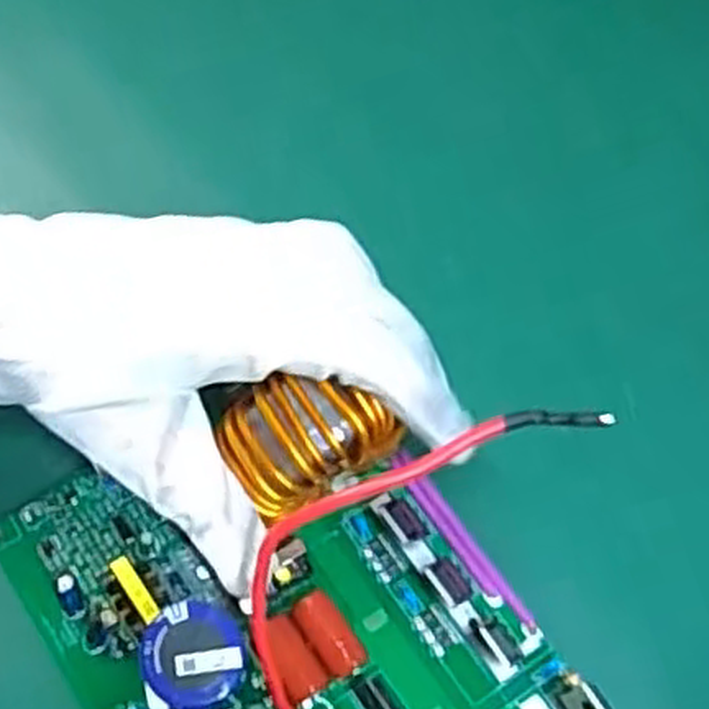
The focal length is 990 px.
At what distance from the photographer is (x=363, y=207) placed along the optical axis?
40.2 cm

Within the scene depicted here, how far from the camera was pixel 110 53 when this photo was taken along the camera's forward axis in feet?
1.522

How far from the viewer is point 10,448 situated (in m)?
0.345

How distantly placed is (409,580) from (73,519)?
0.385 feet

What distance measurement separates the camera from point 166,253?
12.06 inches

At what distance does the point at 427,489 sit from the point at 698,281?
0.449ft

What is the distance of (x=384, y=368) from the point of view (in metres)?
0.293

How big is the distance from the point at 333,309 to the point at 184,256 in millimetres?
50

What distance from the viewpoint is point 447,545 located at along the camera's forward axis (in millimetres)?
342

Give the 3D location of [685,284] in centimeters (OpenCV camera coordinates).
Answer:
(12.3, -2.6, 39.3)

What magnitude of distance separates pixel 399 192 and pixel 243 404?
139 millimetres

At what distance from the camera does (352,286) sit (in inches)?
12.18

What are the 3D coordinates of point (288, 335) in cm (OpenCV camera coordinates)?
(-2.0, -0.5, 28.6)

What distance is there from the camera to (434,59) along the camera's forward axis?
16.95 inches

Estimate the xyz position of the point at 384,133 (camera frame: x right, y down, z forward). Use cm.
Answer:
(1.1, -9.0, 41.7)

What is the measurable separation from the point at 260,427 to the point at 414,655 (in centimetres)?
9.6

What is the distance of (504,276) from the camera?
0.391 metres
